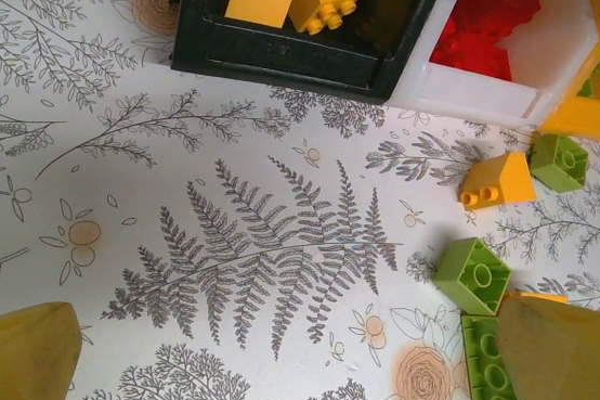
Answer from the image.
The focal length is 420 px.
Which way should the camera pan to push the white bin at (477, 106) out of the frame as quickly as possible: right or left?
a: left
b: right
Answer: a
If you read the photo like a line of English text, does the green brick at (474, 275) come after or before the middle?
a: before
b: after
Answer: b
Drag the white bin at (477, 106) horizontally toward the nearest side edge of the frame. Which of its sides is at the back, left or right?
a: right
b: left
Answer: b
